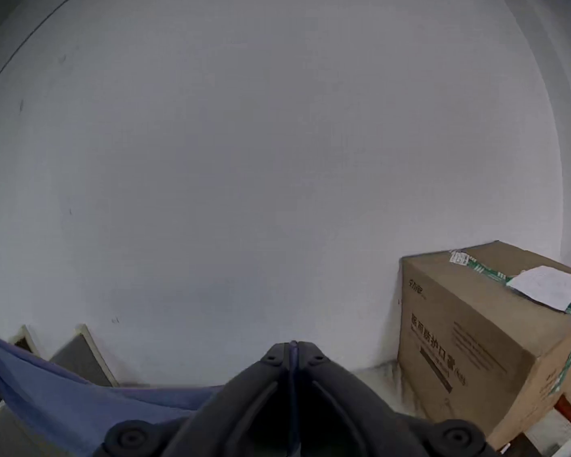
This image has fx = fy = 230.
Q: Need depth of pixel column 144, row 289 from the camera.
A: 30.8 inches
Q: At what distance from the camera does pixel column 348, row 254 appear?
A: 30.3 inches
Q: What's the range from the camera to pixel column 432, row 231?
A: 29.8 inches
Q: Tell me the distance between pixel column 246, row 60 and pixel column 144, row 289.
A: 36.3 inches
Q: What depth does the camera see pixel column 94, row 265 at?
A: 30.0 inches
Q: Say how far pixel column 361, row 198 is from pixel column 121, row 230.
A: 35.0 inches
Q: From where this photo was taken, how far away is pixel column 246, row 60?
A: 25.6 inches
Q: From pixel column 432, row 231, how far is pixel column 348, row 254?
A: 13.8 inches
